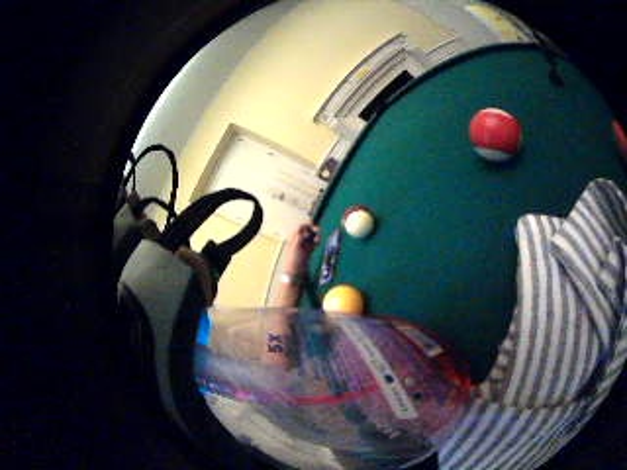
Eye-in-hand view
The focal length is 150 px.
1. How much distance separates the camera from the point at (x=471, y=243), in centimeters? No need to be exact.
~11 cm
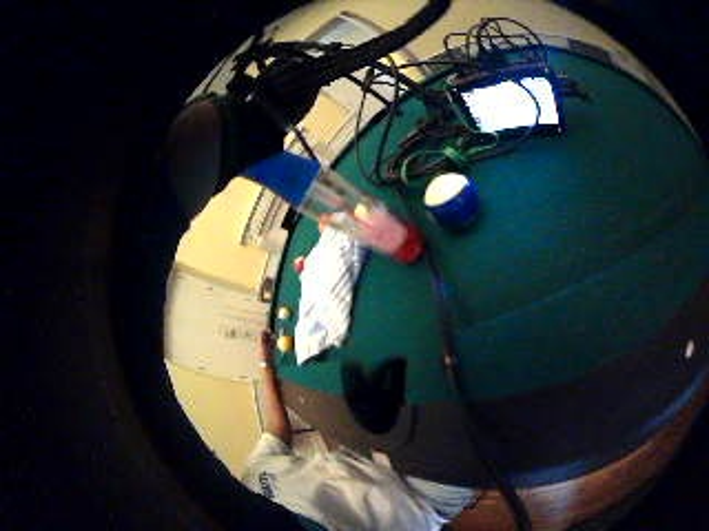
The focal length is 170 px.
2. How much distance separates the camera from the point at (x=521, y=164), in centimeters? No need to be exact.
~14 cm
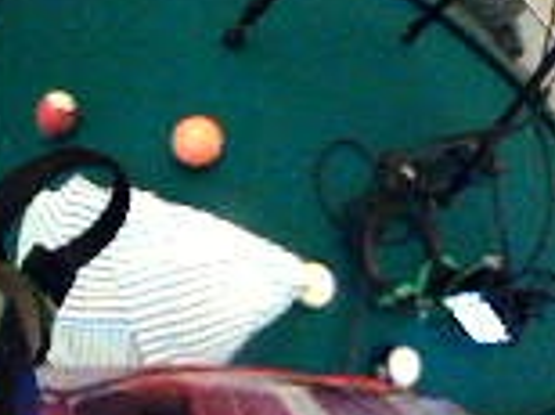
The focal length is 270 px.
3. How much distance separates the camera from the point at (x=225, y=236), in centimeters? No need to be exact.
~29 cm
